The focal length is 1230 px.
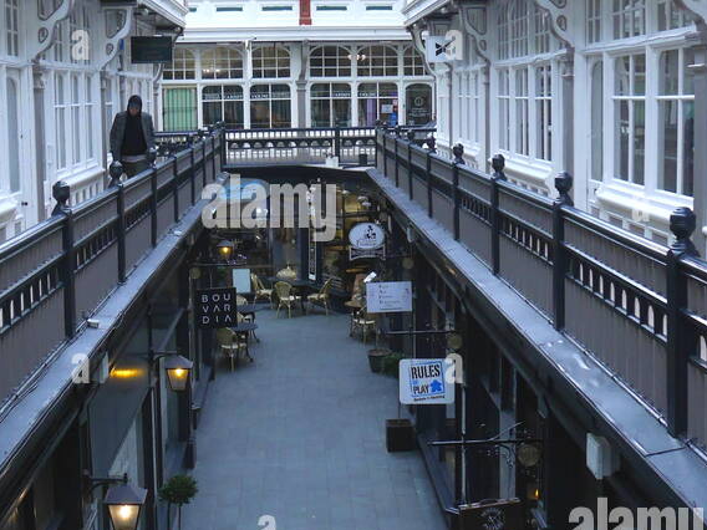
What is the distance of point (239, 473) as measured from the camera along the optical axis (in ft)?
65.3

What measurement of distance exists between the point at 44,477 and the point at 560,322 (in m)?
3.65

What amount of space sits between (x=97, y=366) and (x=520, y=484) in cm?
428

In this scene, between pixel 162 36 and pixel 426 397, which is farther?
pixel 162 36

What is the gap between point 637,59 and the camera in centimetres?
1261

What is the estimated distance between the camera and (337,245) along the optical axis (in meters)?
38.0

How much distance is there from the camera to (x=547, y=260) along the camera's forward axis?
8518 mm

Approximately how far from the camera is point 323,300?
3471cm

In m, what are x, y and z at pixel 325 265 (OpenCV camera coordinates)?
(-0.89, 0.02, 38.12)

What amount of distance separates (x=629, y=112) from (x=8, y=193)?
6933 millimetres

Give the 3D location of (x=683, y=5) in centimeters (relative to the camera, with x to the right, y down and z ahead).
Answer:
(249, -197, 952)

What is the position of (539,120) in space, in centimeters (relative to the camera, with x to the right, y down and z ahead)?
(263, -206, 1773)

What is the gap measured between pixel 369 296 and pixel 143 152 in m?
5.06

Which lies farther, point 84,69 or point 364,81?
point 364,81

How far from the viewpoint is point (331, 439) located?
2171cm

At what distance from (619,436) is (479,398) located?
30.0ft

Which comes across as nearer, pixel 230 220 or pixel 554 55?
pixel 554 55

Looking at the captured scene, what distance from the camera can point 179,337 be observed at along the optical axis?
818 inches

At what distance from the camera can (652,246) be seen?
6.05m

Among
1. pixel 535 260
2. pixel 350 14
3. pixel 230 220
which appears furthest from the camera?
pixel 350 14

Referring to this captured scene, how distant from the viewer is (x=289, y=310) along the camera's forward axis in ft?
113

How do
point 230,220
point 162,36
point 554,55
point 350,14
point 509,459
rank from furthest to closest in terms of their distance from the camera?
point 350,14 → point 230,220 → point 162,36 → point 554,55 → point 509,459

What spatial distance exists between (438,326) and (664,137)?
8.40 metres
